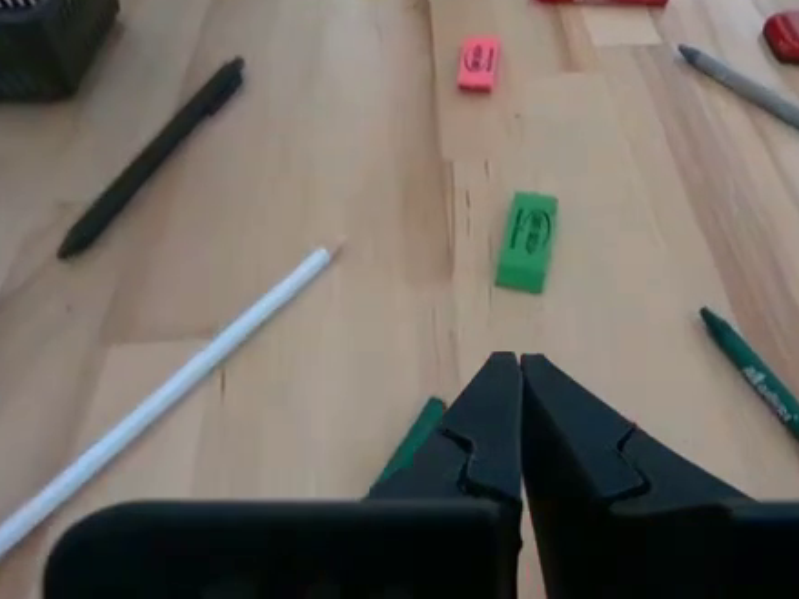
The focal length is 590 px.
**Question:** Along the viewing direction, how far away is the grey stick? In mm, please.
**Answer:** 313mm

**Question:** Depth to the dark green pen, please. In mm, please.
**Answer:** 206mm

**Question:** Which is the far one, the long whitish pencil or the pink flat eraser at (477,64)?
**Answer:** the pink flat eraser

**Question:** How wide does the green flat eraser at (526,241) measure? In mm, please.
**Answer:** 20mm

